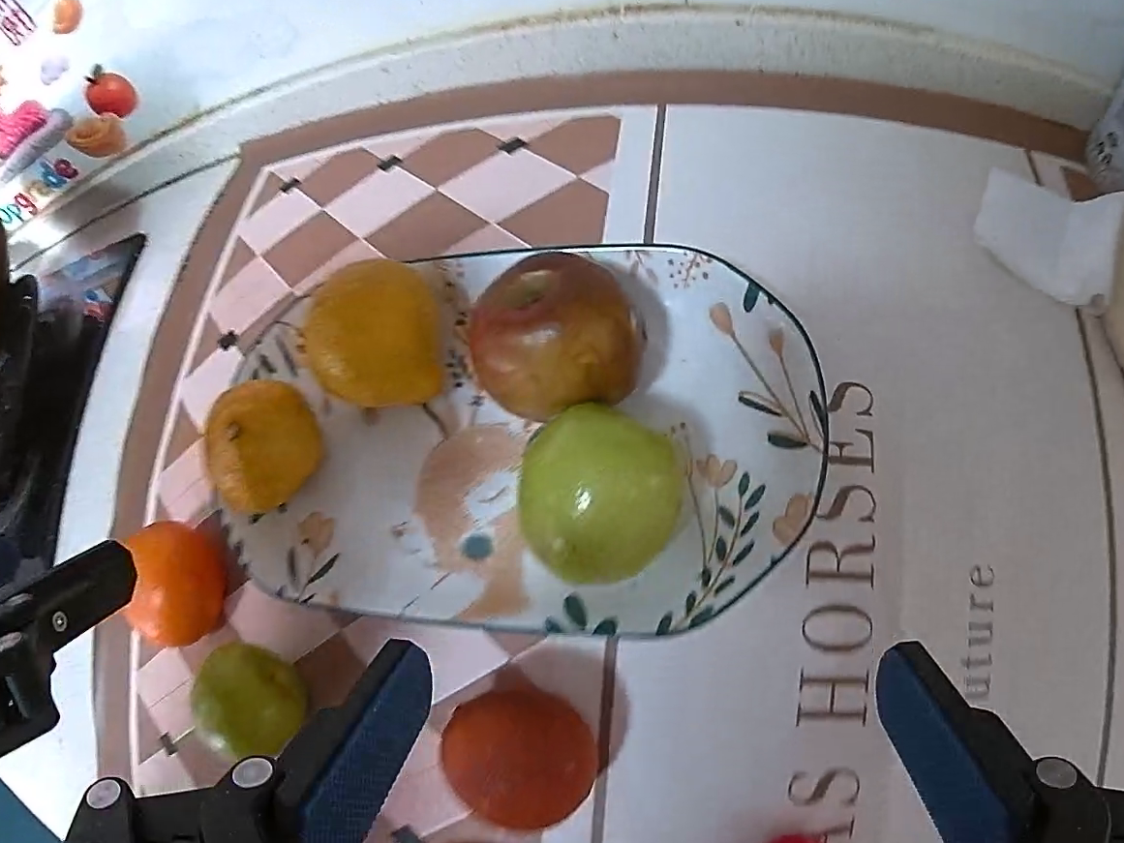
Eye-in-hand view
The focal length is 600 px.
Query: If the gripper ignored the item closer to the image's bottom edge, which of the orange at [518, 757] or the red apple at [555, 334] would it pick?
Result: the red apple
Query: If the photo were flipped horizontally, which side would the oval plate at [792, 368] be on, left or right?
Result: left
